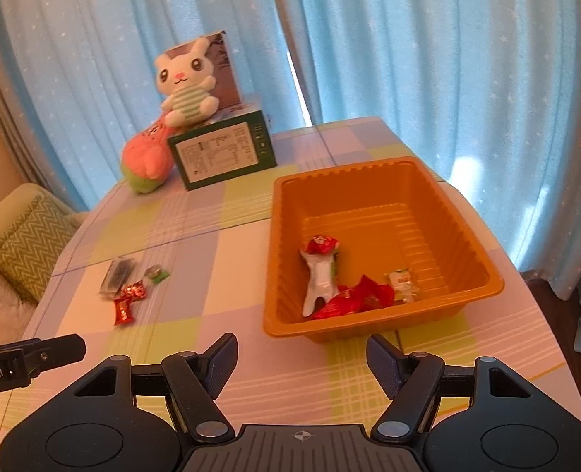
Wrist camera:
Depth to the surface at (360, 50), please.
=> 28.3 inches
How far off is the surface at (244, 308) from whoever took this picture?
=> 14.1 inches
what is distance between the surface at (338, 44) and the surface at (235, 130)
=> 17.1 inches
